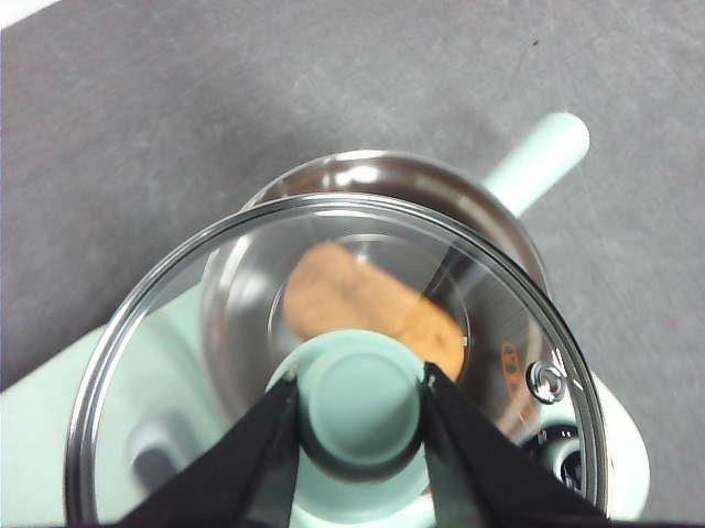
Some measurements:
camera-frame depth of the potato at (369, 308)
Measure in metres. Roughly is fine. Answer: Roughly 0.19m from the viewpoint.
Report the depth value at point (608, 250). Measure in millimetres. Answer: Estimated at 384mm.
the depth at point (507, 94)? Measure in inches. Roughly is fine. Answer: 17in, roughly.
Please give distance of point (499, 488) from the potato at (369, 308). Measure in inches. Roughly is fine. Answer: Just about 5in.
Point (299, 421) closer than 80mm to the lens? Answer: No.
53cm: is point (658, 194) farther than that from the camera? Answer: No.
